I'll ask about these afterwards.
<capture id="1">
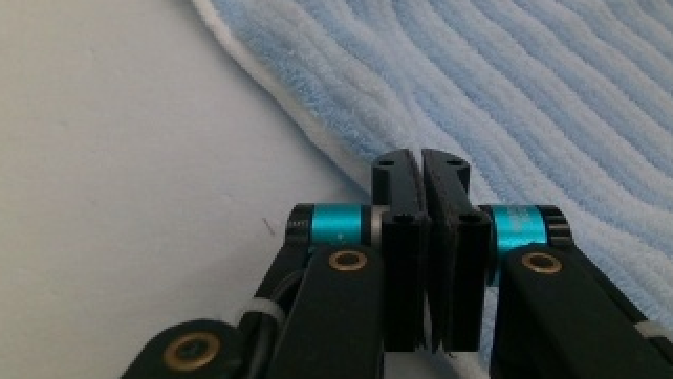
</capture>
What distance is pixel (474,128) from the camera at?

13.2 cm

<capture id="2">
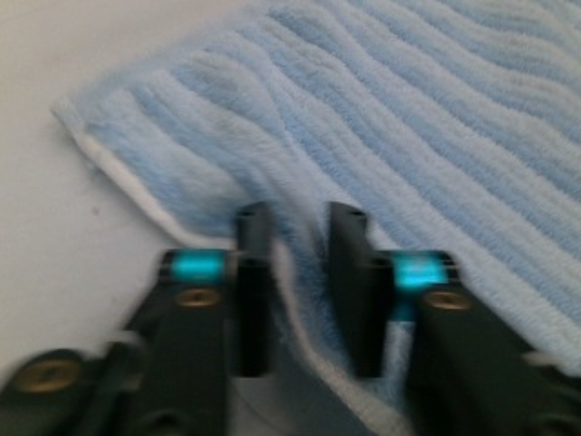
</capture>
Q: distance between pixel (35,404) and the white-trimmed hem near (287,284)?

5.6 cm

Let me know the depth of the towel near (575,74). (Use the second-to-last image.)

16.0 cm

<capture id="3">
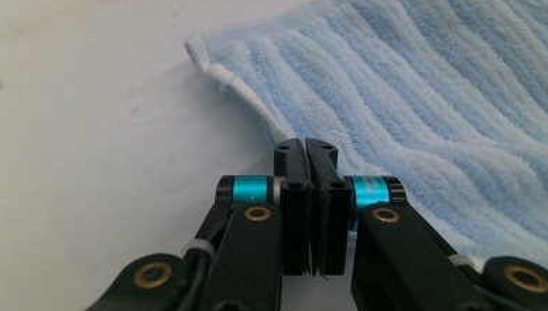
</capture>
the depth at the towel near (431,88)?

13.5 cm

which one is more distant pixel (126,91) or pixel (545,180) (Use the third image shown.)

pixel (126,91)

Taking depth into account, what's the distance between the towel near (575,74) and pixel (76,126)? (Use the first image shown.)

16.3 cm

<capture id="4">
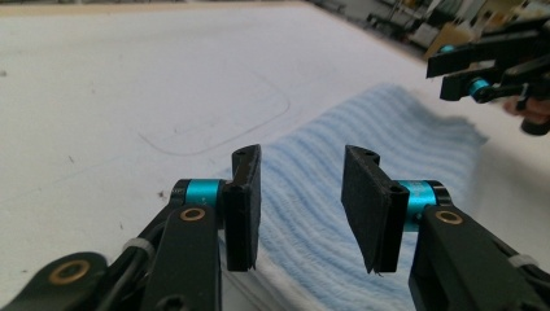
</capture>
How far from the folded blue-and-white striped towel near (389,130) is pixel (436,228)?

24.0 cm

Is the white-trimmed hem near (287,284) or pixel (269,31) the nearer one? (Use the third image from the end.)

the white-trimmed hem near (287,284)

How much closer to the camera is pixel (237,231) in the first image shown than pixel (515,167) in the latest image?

19.5 cm

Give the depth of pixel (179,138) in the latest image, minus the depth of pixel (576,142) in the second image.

4.8 cm

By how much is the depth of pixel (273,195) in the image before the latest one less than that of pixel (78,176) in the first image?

3.7 cm

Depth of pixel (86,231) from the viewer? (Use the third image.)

10.2 cm

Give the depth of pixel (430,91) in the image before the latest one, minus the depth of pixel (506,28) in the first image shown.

-3.4 cm

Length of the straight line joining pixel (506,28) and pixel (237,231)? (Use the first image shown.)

12.7 cm

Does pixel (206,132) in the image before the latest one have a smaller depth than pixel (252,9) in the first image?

yes

